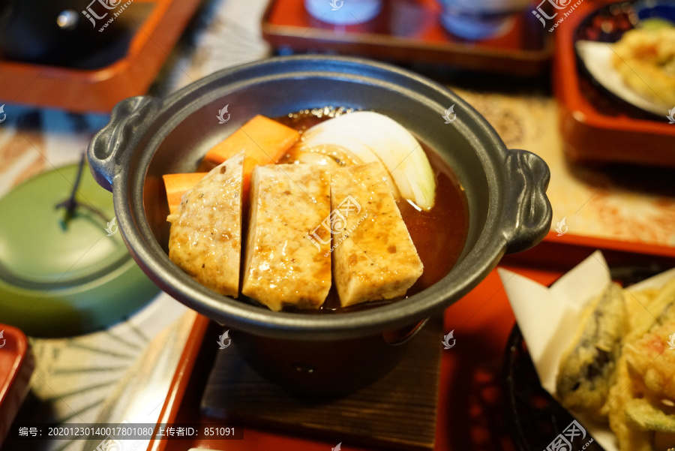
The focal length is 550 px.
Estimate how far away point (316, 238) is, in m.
0.216
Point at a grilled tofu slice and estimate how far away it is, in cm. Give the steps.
Pixel: (288, 236)
Edge pixels: (286, 304), (291, 164)
Size in the image = sqrt((291 - 286)^2 + (304 - 164)^2) = 140 px
True size: about 5.5 cm
Distance = focal length * true size / size in the image = 550 * 5.5 / 140 = 21.6 cm
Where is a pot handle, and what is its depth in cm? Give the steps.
Pixel: (526, 200)
Edge pixels: (525, 250), (526, 151)
Size in the image = sqrt((526 - 525)^2 + (250 - 151)^2) = 99 px
True size: about 3.8 cm
Distance = focal length * true size / size in the image = 550 * 3.8 / 99 = 21.1 cm
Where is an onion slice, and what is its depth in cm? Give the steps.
Pixel: (380, 148)
Edge pixels: (328, 120), (434, 183)
Size in the image = sqrt((434 - 328)^2 + (183 - 120)^2) = 123 px
True size: about 5.9 cm
Distance = focal length * true size / size in the image = 550 * 5.9 / 123 = 26.4 cm
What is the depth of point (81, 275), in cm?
30.6
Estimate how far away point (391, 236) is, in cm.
21.8
